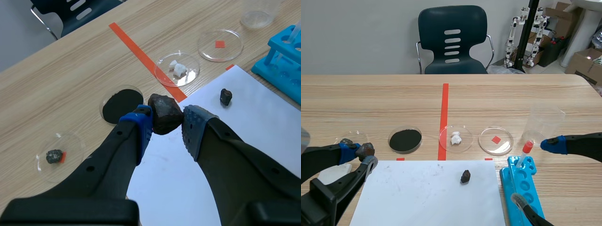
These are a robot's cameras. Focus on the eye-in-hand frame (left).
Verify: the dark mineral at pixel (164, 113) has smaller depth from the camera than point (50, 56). yes
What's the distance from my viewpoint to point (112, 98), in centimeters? The depth is 38 centimeters.
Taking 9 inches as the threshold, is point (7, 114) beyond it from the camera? yes
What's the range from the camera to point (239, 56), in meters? 0.37 meters.
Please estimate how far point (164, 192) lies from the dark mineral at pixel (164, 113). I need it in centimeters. roughly 18 centimeters
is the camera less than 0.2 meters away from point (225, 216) yes
